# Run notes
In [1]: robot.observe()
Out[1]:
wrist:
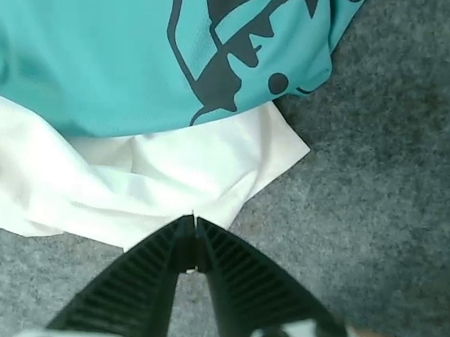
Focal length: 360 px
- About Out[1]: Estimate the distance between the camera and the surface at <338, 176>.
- About 19.9 centimeters.
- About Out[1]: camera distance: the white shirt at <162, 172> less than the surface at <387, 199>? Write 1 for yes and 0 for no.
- 1
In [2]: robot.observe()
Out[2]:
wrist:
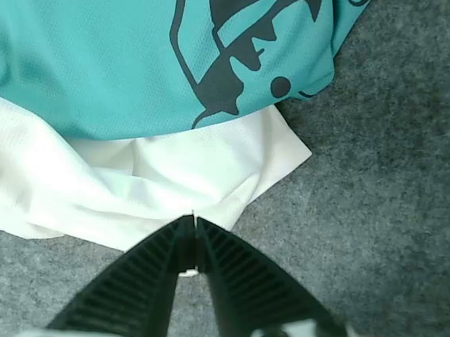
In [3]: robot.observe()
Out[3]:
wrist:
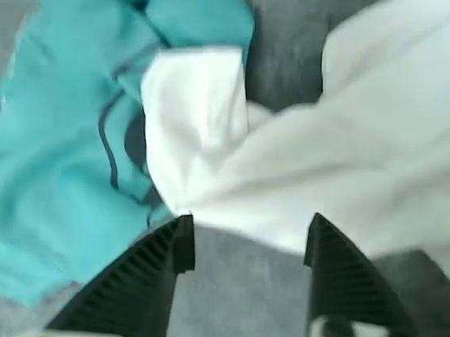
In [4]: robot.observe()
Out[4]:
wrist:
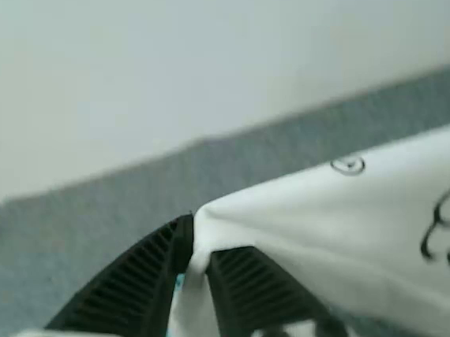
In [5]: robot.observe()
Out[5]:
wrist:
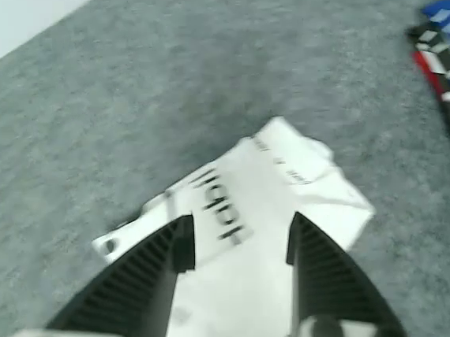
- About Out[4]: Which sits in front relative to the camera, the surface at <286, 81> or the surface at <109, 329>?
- The surface at <109, 329>.
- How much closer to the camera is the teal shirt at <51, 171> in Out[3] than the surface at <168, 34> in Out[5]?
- 10.3 centimeters.
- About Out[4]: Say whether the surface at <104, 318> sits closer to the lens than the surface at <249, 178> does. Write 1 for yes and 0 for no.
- 1
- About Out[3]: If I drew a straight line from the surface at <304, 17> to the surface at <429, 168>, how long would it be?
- About 11.3 centimeters.
